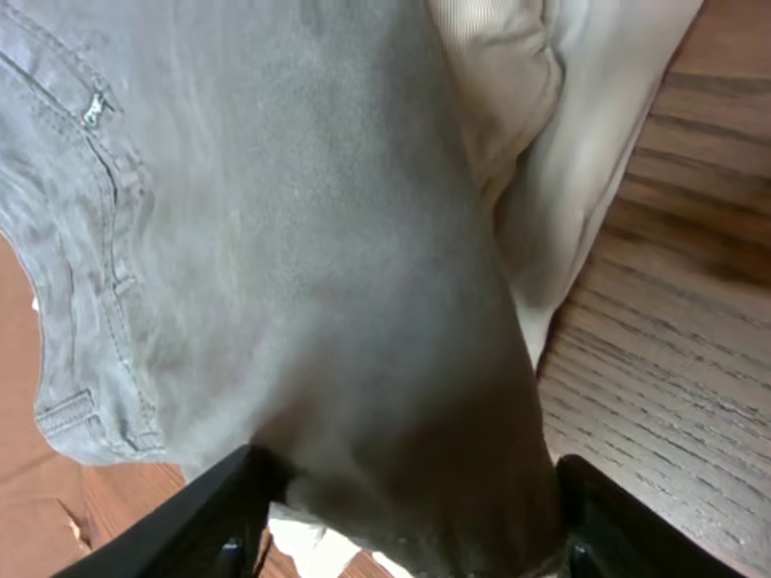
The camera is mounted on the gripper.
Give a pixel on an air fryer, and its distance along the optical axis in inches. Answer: I can't spot any air fryer.
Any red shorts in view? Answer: No.
Would you need to slide right to line up with the grey shorts at 269,241? Answer: No.
Give a pixel on a pale cloth, and its distance along the optical axis in inches. Answer: 572,97, 5in
